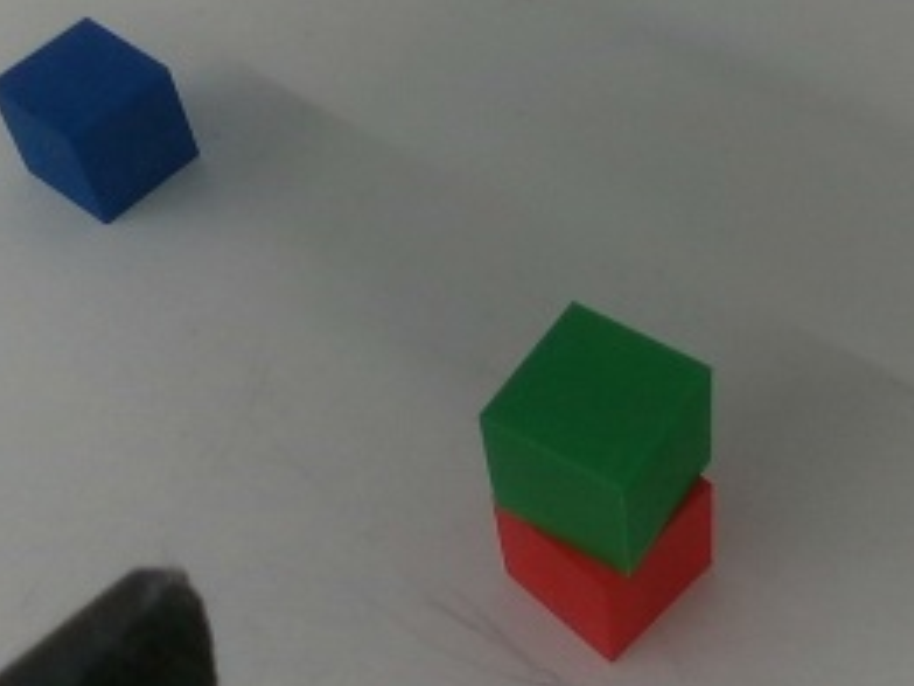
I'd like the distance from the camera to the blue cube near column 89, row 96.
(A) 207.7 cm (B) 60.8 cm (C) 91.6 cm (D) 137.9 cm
(B) 60.8 cm
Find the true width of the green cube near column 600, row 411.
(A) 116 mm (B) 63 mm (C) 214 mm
(B) 63 mm
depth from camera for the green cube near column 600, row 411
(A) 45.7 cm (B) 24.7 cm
(A) 45.7 cm
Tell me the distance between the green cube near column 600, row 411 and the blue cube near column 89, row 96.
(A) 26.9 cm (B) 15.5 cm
(A) 26.9 cm
